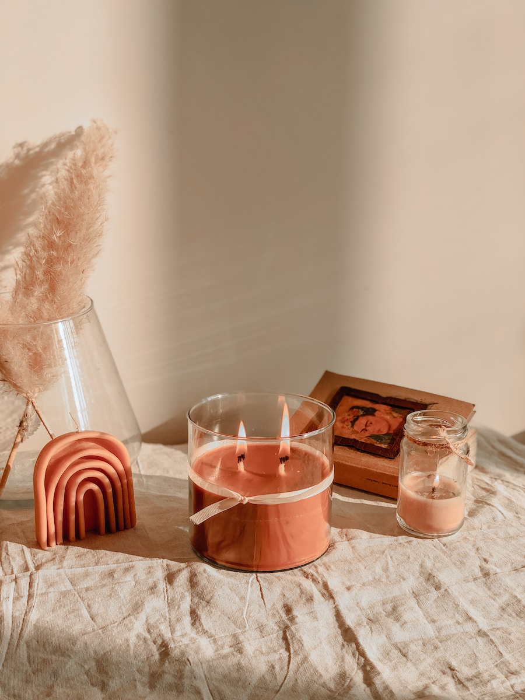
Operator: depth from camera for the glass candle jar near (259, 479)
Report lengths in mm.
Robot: 661 mm or so.
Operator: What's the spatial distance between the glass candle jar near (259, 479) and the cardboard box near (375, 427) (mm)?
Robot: Just about 154 mm.
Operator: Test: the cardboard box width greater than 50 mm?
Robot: yep
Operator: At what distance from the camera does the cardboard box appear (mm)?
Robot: 785 mm.
